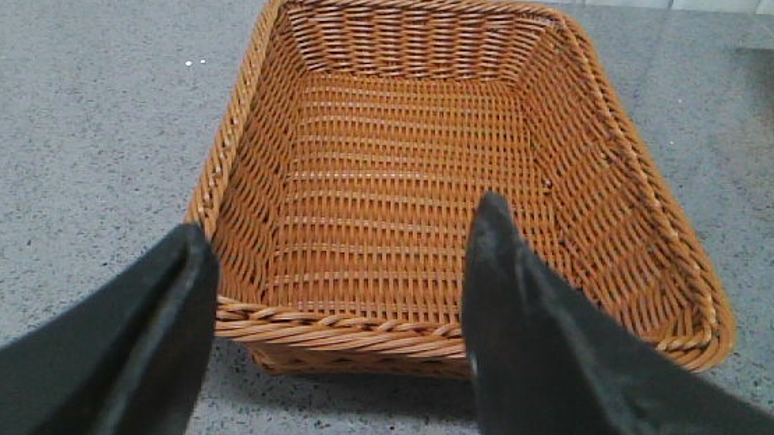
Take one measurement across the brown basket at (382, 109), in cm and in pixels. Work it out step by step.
Real size ≈ 24.3 cm
Opposite edges: (198, 184), (664, 184)
Size in pixels = 664 - 198 = 466 px
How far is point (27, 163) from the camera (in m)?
0.45
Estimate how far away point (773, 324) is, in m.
0.38
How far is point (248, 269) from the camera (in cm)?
35.0
